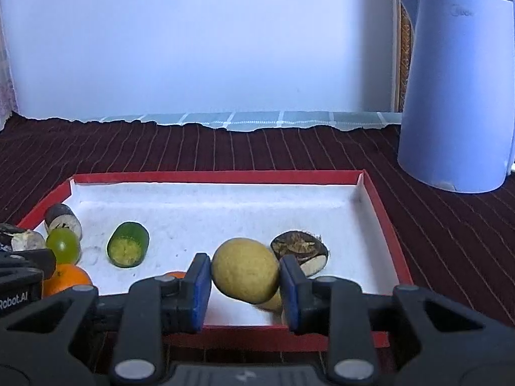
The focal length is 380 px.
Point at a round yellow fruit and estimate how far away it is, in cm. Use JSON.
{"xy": [245, 268], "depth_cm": 12.9}
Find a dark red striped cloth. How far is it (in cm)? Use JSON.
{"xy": [468, 247], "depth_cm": 28.7}
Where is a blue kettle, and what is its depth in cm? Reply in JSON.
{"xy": [462, 129], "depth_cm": 36.2}
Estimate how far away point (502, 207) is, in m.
0.335
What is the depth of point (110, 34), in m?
0.962
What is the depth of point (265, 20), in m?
0.843
